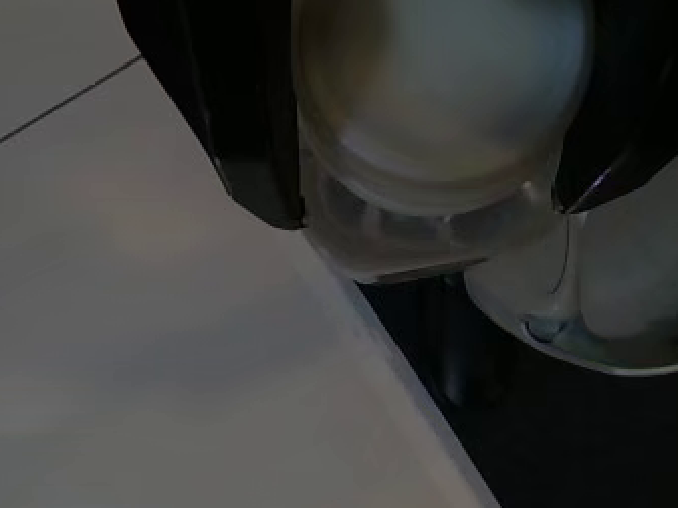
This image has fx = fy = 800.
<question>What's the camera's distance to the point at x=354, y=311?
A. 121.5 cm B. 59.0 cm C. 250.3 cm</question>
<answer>B</answer>
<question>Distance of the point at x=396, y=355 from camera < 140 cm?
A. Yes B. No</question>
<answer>A</answer>
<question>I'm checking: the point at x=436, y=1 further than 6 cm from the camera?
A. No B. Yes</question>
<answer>B</answer>
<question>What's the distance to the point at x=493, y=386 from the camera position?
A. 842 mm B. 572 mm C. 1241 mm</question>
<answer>B</answer>
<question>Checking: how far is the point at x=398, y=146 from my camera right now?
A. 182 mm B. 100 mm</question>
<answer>B</answer>
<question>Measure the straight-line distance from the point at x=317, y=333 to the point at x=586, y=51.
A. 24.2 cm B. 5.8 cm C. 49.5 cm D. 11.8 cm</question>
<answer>C</answer>
